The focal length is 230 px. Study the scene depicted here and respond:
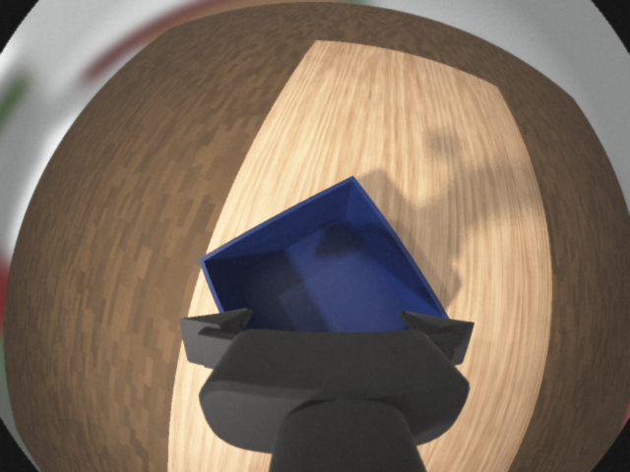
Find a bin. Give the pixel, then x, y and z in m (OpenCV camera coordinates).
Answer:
(321, 268), at (0.007, 0.034, 0.233)

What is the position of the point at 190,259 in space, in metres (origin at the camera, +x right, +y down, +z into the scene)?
(-0.586, 0.109, 0.950)

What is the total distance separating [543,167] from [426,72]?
172.8cm

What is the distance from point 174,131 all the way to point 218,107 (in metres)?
0.355

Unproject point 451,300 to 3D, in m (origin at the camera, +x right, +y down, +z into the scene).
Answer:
(0.153, 0.073, 0.215)

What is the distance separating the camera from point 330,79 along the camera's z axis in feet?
1.150

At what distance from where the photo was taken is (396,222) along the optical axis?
0.818ft

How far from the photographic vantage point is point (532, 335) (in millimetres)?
186

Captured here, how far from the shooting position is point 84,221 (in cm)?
108.1

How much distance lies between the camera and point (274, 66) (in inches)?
57.88

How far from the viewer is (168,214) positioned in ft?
3.404

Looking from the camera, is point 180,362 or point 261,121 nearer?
point 180,362

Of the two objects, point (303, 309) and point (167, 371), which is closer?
point (303, 309)

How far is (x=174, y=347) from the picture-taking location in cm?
80.9

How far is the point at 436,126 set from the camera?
303 millimetres

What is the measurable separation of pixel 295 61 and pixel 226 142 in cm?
101.4

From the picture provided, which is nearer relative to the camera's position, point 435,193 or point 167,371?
point 435,193

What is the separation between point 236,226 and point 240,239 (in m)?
0.094
